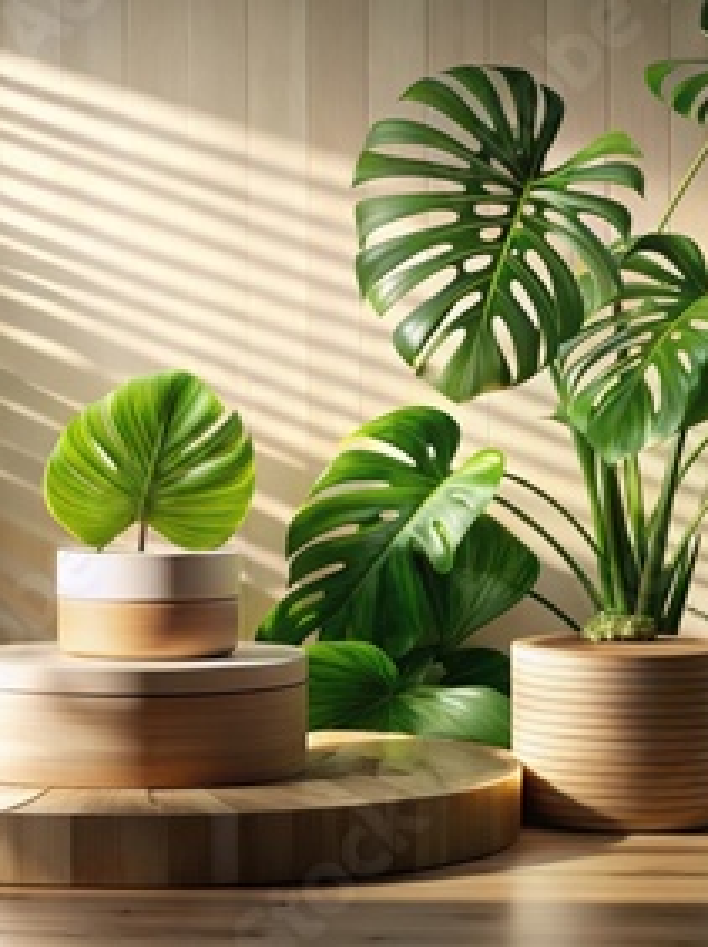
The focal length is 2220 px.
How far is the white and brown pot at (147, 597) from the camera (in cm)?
448.4
